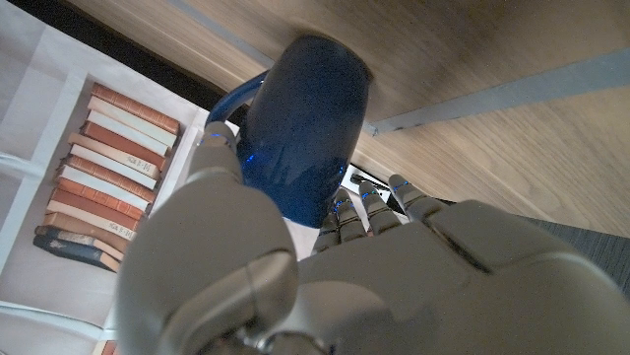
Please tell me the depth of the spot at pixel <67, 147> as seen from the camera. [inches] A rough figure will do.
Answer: 13
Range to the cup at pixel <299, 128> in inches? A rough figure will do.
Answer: 5
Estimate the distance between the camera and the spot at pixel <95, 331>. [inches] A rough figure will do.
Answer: 14
